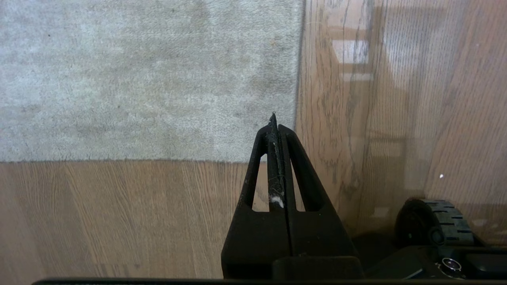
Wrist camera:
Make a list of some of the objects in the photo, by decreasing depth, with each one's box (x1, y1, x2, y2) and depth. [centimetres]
- black rubber wheel: [395, 199, 474, 246]; 48.9 cm
- light grey rug: [0, 0, 304, 162]; 47.1 cm

